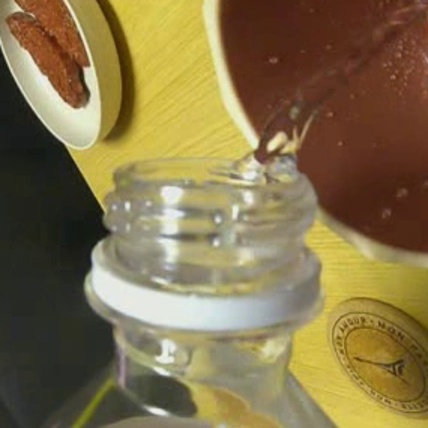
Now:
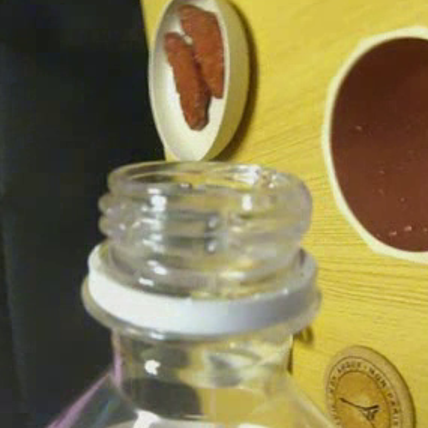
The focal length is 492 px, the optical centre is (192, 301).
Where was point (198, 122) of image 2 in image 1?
[79, 98]
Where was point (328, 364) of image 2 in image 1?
[327, 323]
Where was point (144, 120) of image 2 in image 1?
[25, 113]
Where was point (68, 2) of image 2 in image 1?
out of view
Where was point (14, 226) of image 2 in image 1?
out of view
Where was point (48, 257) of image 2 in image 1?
out of view
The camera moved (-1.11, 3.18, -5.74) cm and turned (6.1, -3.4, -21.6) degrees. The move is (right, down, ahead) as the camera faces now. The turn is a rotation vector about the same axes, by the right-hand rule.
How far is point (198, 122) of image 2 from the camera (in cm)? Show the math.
In image 1: (79, 98)
Lens distortion: too large to triangulate
Depth ≈ 47.9 cm
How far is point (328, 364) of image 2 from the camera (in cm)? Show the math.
In image 1: (327, 323)
Lens distortion: too large to triangulate
Depth ≈ 38.0 cm
